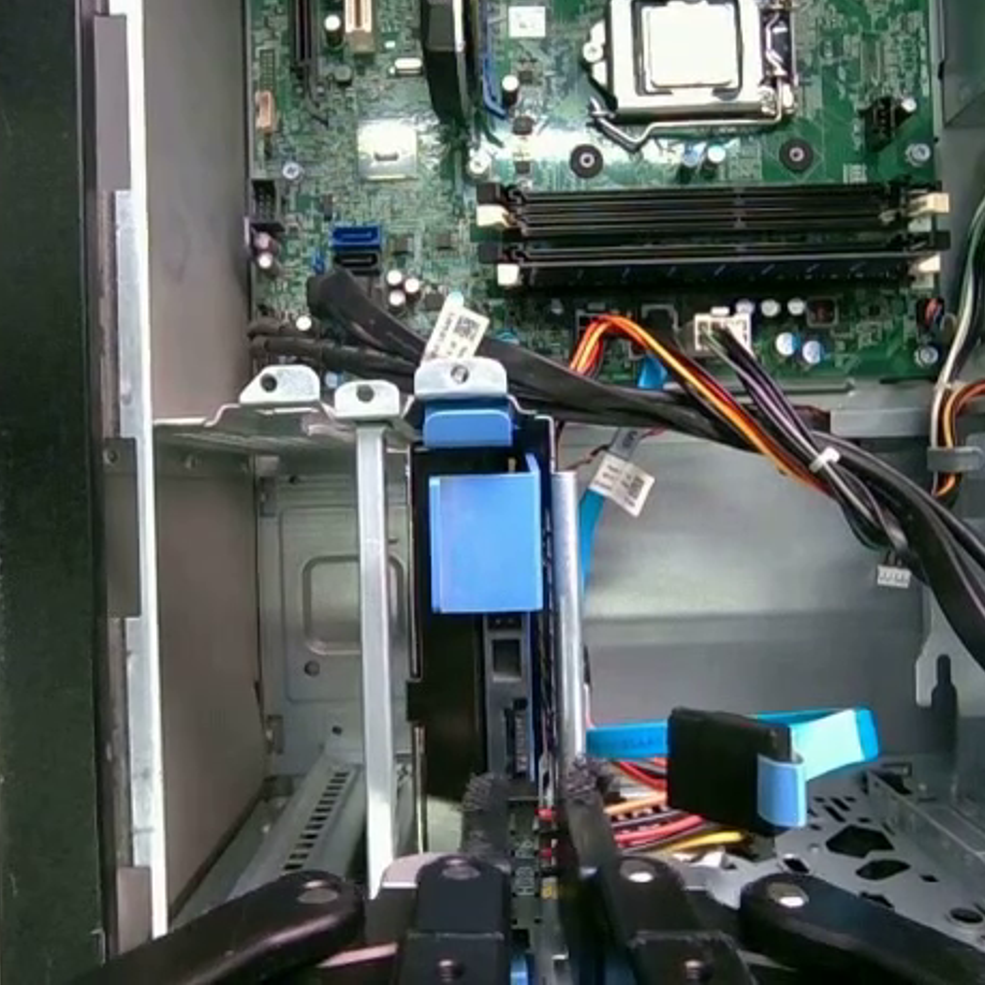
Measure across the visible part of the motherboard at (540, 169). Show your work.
True size ≈ 24.3 cm
Edge pixels: (252, 169), (934, 169)
Apparent size = 934 - 252 = 682 px
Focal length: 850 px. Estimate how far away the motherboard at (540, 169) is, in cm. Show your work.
Distance = focal length · true size / apparent size = 850 · 24.3 / 682 = 30.3 cm
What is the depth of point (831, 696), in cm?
31.7
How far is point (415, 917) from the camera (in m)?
0.101
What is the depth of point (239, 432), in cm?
19.5
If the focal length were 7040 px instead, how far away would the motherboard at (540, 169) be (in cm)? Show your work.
Distance = focal length · true size / apparent size = 7040 · 24.3 / 682 = 250.8 cm
